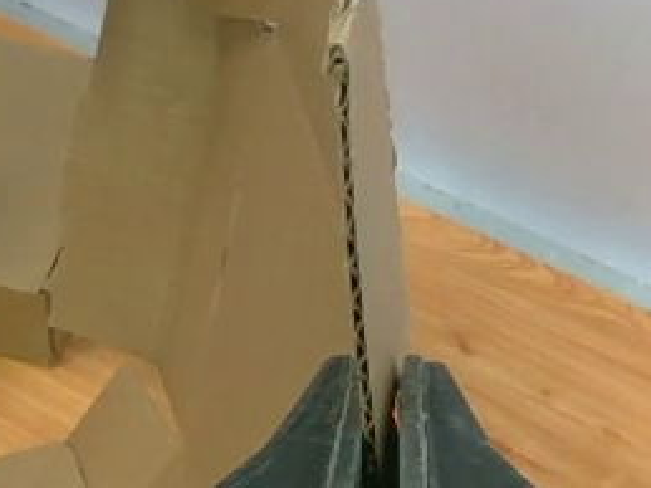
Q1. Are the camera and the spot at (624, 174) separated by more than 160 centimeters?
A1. Nope.

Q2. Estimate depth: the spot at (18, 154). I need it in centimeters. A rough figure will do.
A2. 62 centimeters.

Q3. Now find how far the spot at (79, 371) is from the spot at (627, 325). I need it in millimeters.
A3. 332 millimeters.

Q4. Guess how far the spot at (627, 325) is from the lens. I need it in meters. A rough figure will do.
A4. 0.67 meters.

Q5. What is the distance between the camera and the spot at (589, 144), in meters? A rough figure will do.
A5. 0.66 meters.

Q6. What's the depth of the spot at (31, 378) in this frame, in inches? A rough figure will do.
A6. 23 inches.

